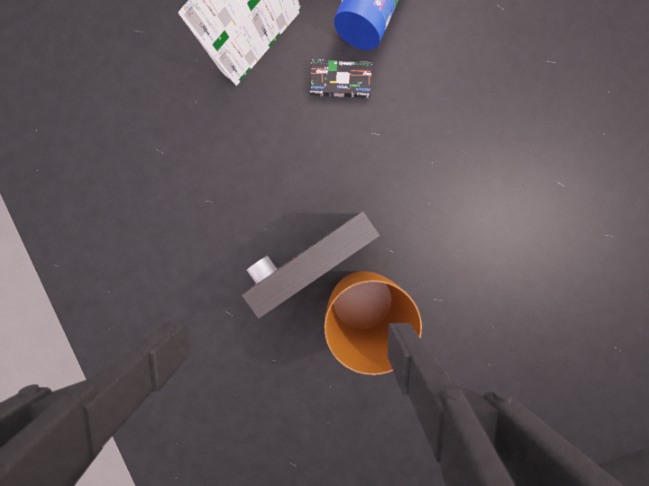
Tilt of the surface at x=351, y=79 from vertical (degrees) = 90 degrees
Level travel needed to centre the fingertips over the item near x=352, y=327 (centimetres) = 7.1 centimetres
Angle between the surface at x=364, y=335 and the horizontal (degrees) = 82 degrees
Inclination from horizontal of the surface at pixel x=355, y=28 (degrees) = 90 degrees
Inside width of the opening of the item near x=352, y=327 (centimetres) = 8.7 centimetres
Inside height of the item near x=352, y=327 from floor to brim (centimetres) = 9.4 centimetres
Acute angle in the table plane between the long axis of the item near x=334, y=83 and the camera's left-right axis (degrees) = 3 degrees
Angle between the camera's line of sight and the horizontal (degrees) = 86 degrees
